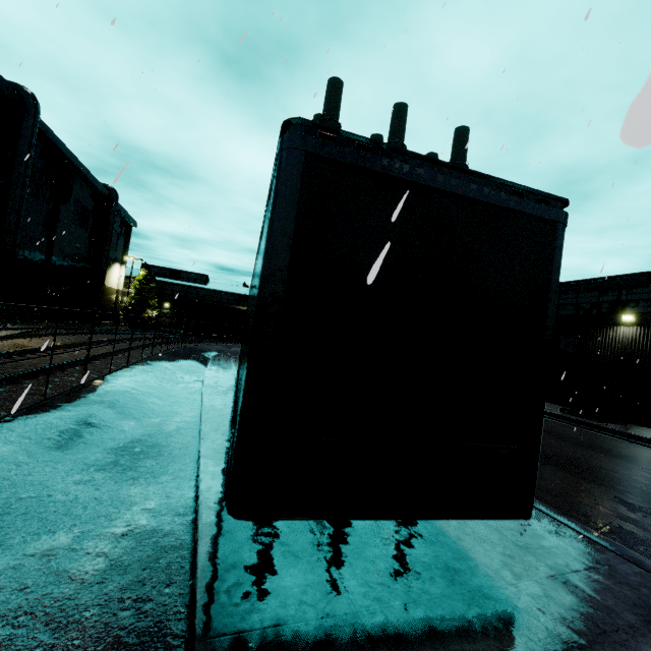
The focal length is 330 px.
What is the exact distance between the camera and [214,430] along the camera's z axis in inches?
262

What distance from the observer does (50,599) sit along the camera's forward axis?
2.93 m

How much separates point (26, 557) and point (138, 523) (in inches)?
41.9

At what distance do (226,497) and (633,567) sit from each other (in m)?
4.95

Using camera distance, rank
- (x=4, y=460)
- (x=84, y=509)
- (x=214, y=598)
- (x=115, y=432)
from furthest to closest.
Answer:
(x=115, y=432)
(x=4, y=460)
(x=84, y=509)
(x=214, y=598)

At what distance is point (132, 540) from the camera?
3826mm

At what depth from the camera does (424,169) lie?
102 inches

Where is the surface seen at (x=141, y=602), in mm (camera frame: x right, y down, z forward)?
(-1710, 2581, 3031)

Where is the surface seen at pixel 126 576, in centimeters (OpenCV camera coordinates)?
(-202, 255, 331)

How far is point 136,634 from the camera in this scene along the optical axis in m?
2.73

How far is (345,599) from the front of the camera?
2807 mm

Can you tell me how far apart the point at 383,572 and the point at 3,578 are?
3.63 metres

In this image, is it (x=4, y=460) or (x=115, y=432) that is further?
(x=115, y=432)

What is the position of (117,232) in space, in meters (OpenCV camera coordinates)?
(-29.48, -13.19, 46.12)

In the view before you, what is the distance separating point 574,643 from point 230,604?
284 centimetres

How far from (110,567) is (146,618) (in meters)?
0.84

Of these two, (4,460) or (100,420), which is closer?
(4,460)

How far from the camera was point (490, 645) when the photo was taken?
8.39ft

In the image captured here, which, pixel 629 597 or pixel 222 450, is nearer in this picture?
pixel 629 597

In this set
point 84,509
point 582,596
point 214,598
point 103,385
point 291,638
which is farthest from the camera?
point 103,385

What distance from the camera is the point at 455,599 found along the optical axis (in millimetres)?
2984

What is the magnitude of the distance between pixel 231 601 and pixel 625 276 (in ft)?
77.4

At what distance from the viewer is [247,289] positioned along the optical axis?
66312mm
